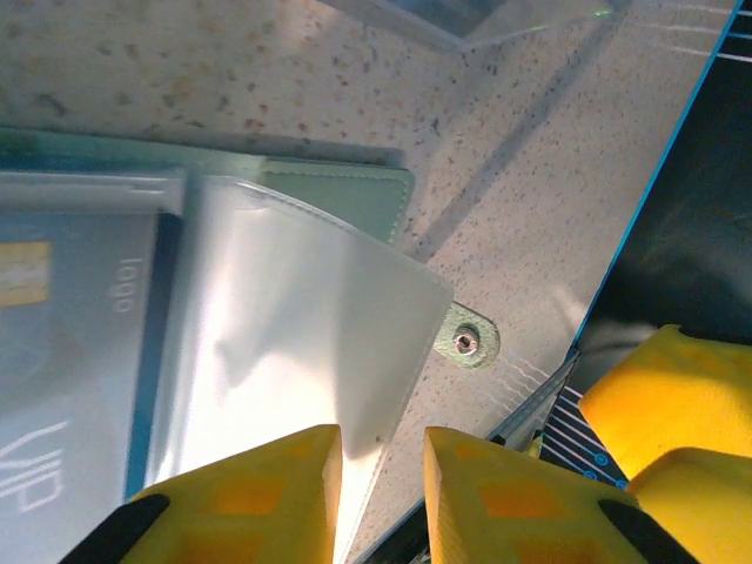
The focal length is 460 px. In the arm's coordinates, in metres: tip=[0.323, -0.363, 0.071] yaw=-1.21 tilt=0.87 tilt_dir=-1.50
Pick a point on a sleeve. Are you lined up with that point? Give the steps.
Sleeve: at (306, 341)
Where the gripper would land if lowered straight down: (382, 449)
Offset right in the image: about 0.002 m
Offset up in the image: about 0.015 m
Image right, in the arm's axes = (cos(yaw), sin(yaw)) = (cos(-1.21), sin(-1.21)) = (0.353, -0.936)
Image up, in the arm's axes = (-sin(yaw), cos(yaw)) = (0.936, 0.353)
Move = offset right * image right + offset up * image up = 0.002 * (0.353, -0.936) + 0.015 * (0.936, 0.353) = (0.015, 0.003) m
Target = tip + move = (0.323, -0.363) + (0.015, 0.003) = (0.338, -0.360) m
Distance to move = sqrt(0.015^2 + 0.003^2) = 0.015 m
Lined up (within 0.02 m)? 0.015 < 0.02, so yes
